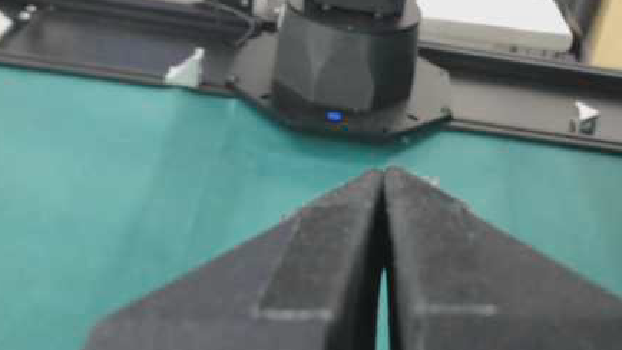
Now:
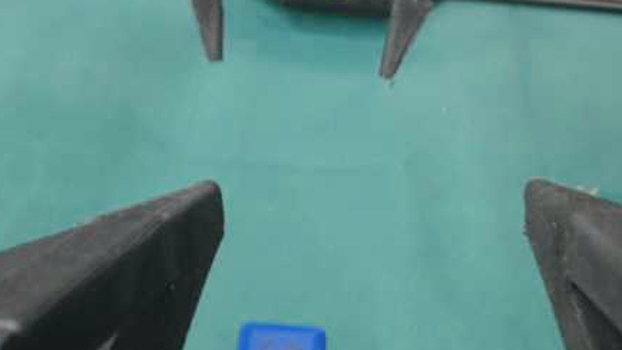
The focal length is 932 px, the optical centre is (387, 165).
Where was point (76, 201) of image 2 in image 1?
[78, 307]
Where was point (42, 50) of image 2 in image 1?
[54, 160]
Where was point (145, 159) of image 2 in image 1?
[147, 270]
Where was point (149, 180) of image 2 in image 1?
hidden
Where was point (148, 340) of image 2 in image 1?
on the gripper
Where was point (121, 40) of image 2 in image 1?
[130, 154]
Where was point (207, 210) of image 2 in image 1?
on the gripper
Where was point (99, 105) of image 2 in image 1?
[106, 215]
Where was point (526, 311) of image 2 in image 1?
out of view
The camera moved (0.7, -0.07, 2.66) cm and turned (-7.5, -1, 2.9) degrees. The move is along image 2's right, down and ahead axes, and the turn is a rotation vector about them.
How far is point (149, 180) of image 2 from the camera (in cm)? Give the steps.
In image 1: hidden, so can't triangulate
Estimated depth ≈ 54.6 cm
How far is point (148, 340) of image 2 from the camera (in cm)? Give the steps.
In image 1: it moves with the camera, so can't triangulate
Estimated depth ≈ 12.9 cm
